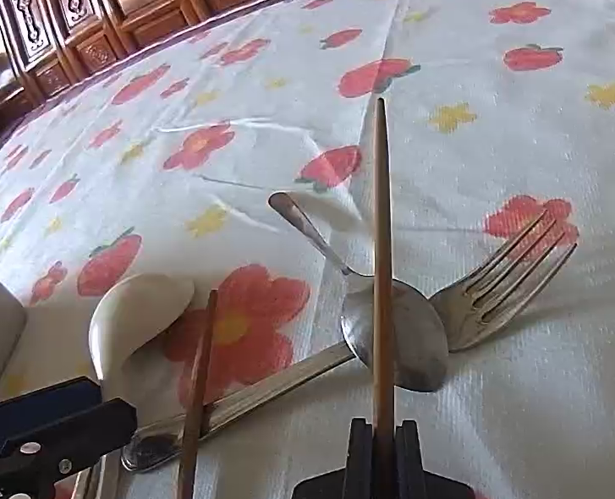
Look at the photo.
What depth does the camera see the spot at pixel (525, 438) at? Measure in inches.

5.0

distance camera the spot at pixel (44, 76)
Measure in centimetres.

151.7

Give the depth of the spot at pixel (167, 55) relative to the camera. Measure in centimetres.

62.2

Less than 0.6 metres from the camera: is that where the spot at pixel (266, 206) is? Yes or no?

yes

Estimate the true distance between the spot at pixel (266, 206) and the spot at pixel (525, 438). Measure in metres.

0.172

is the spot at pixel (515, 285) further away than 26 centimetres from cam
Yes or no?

no

